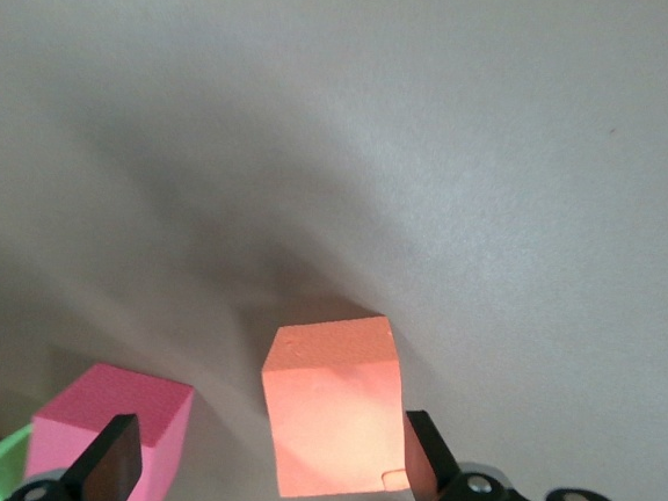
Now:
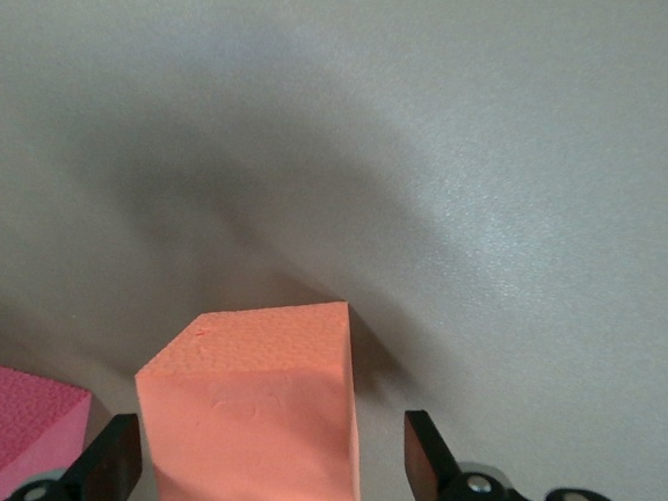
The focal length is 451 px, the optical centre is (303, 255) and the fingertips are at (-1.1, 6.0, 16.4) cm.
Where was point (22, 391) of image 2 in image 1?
[147, 387]
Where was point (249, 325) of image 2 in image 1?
[322, 335]
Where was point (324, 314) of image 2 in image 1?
[373, 326]
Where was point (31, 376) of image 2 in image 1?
[148, 376]
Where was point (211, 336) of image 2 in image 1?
[298, 344]
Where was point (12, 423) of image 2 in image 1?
[152, 410]
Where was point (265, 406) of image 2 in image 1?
[350, 389]
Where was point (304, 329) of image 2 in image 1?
[363, 337]
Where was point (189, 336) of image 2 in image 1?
[282, 344]
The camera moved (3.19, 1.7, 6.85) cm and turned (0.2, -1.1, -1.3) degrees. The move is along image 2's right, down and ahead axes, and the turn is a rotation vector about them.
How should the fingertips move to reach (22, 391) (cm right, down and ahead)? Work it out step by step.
Same point in image 1: (147, 387)
Lens distortion: small
With the camera's turn undone = (147, 387) rotated by (-0.2, 1.1, 1.3) degrees = (154, 384)
Parallax in x = 154 − 22 = 132 px
Pixels from centre = 154 − 303 = -149 px
Depth = (focal length × move right − pixels from centre × move ahead) / parallax = (451 × 3.19 − (-149) × 6.85) / 132 = (1438.69 − (-1020.65)) / 132 = 2459.34 / 132 = 18.6 cm
Right of the camera = (x − centre x) × depth / focal length = (22 − 303) × 18.6 / 451 = -11.6 cm
Down from the camera = (y − centre y) × depth / focal length = (391 − 255) × 18.6 / 451 = 5.6 cm
Offset = (right, down, depth) − fingertips = (-11.6, 5.6, 18.6) − (-1.1, 6.0, 16.4) = (-10.5, -0.4, 2.2) cm
Between the fingers? no
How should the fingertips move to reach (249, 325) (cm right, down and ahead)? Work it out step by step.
Same point in image 1: (322, 335)
Lens distortion: small
With the camera's turn undone = (322, 335) rotated by (-0.2, 1.1, 1.3) degrees = (329, 337)
Parallax in x = 329 − 249 = 80 px
Pixels from centre = 329 − 303 = 26 px
Depth = (focal length × move right − pixels from centre × move ahead) / parallax = (451 × 3.19 − 26 × 6.85) / 80 = (1438.69 − 178.1) / 80 = 1260.59 / 80 = 15.8 cm
Right of the camera = (x − centre x) × depth / focal length = (249 − 303) × 15.8 / 451 = -1.9 cm
Down from the camera = (y − centre y) × depth / focal length = (325 − 255) × 15.8 / 451 = 2.5 cm
Offset = (right, down, depth) − fingertips = (-1.9, 2.5, 15.8) − (-1.1, 6.0, 16.4) = (-0.8, -3.5, -0.6) cm
Between the fingers? no
